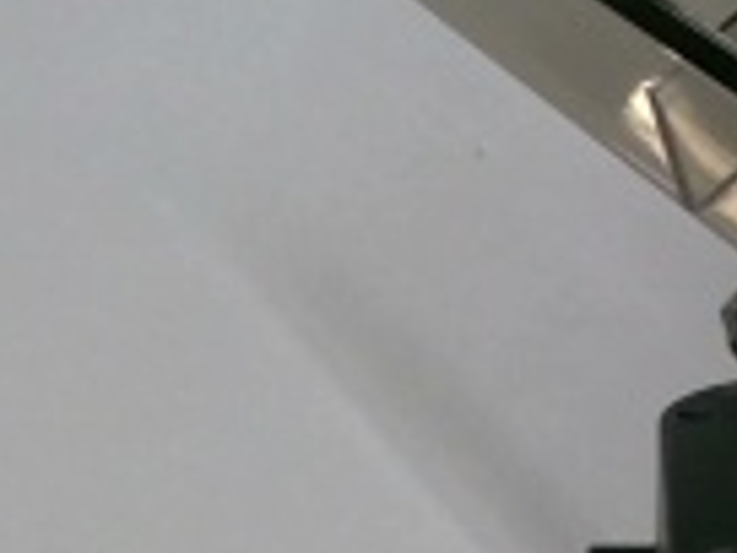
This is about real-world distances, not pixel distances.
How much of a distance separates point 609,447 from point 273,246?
0.260ft

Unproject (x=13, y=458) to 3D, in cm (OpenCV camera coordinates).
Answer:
(-6.1, 3.3, 22.5)

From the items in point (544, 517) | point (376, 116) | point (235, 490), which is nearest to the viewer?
point (544, 517)

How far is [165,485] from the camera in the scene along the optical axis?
20.7 cm

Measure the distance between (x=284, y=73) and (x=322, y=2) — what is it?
1.9cm

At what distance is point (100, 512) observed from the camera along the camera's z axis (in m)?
0.210

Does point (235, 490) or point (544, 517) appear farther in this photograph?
point (235, 490)

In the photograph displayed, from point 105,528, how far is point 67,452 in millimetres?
18

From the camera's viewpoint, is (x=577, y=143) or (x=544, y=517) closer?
(x=544, y=517)

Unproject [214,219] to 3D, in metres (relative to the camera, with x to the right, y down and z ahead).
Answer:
(-0.027, -0.010, 0.237)

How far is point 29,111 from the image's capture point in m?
0.276

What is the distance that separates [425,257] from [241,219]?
0.041m

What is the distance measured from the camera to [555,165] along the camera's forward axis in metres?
0.211

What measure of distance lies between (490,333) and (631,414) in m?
0.030

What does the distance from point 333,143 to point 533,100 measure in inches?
1.57

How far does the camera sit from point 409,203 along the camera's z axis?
0.220 m

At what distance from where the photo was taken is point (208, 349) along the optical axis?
0.220m

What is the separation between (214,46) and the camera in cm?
26.4

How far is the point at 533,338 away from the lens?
19.3cm

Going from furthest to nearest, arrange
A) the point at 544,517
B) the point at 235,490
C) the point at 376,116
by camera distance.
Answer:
the point at 376,116 > the point at 235,490 > the point at 544,517

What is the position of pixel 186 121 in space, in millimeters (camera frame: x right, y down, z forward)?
(-34, -30, 255)

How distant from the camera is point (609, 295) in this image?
19.1cm

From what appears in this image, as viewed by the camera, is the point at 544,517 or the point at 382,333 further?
the point at 382,333
